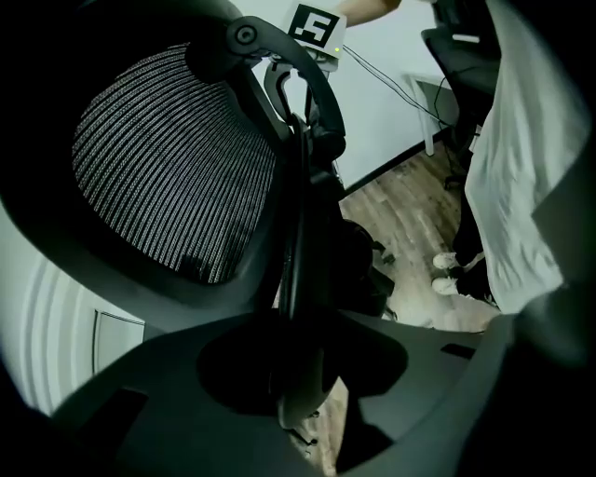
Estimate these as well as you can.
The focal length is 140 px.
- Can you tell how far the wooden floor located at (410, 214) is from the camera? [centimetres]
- About 84.5 centimetres.
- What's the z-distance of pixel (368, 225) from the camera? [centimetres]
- About 104.3 centimetres.
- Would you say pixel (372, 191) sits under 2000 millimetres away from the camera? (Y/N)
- Y.
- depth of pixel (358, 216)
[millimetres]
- About 1123 millimetres.
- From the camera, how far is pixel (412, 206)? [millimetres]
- About 849 millimetres.
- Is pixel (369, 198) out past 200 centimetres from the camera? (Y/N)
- N.
